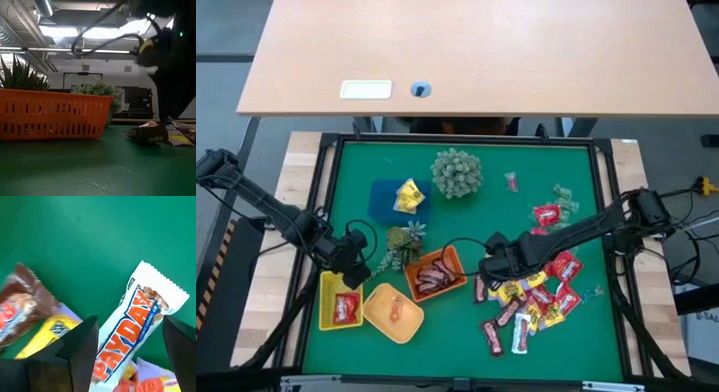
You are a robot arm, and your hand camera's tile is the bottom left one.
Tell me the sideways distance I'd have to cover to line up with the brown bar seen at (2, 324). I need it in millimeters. For the brown bar seen at (2, 324): 84 millimeters left.
